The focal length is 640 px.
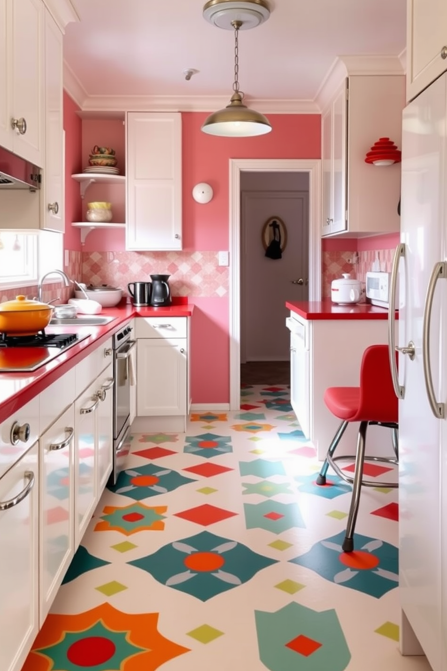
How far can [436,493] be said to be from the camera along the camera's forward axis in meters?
1.61

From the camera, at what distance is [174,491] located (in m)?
3.34

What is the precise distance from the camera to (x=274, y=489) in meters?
3.38

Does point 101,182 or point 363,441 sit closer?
point 363,441

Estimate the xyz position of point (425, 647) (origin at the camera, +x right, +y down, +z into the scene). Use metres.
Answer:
(0.54, 0.83, 1.71)

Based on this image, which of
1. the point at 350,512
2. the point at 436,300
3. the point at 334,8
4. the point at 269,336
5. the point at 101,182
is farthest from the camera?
the point at 269,336

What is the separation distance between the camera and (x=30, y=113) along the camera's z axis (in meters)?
2.56

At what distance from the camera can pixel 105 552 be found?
2.64 metres

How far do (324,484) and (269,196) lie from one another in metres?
4.75

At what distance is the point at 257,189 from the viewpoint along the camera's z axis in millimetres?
7497

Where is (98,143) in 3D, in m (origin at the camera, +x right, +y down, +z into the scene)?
(-1.00, -1.53, 5.08)

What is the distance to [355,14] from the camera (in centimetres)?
336

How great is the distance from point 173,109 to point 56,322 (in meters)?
2.24

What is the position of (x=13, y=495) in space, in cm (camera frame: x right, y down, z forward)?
(-50, 38, 154)

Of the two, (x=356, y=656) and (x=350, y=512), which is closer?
(x=356, y=656)

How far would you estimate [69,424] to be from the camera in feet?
7.32

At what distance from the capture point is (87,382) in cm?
261

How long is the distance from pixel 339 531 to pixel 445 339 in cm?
156

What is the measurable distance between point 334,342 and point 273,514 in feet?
3.69

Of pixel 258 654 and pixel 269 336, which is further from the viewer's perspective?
pixel 269 336

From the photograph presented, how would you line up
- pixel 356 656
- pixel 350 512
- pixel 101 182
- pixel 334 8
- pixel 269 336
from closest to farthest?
pixel 356 656
pixel 350 512
pixel 334 8
pixel 101 182
pixel 269 336

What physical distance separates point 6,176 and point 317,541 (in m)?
1.93

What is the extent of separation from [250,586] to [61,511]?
30.0 inches
